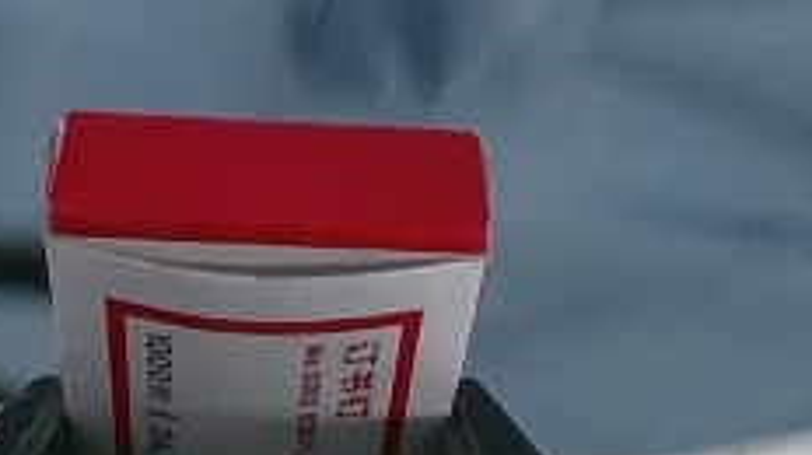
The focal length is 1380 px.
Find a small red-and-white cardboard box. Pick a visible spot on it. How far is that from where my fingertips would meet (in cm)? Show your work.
Where the fingertips would meet: at (261, 411), depth: about 14.9 cm
Small red-and-white cardboard box: at (271, 257), depth: about 10.9 cm
Ahead = object depth - fingertip depth = 10.9 - 14.9 = -4.0 cm
Right of the fingertips: about 0.3 cm
Down from the fingertips: about -1.7 cm
Straight-line distance = sqrt(ahead^2 + right^2 + down^2) = sqrt((-4.0)^2 + 0.3^2 + (-1.7)^2) = 4.4 cm
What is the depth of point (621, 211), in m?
0.263
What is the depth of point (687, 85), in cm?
24.6
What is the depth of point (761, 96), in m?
0.249
